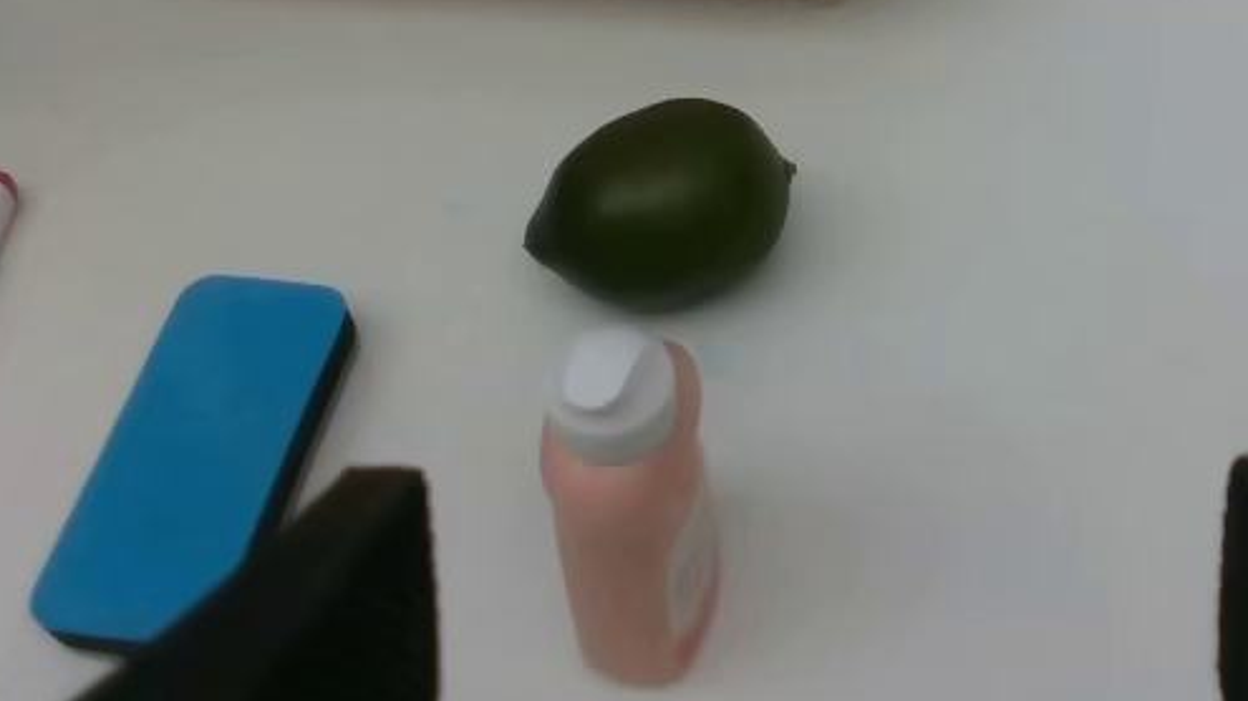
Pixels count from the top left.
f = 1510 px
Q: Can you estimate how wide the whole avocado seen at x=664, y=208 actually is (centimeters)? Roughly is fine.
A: About 6 centimeters
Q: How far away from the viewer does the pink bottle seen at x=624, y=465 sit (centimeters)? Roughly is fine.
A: About 31 centimeters
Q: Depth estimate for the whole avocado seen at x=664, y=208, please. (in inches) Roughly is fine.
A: About 17 inches
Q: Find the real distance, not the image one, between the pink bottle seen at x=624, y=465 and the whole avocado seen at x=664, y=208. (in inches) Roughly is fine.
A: About 5 inches
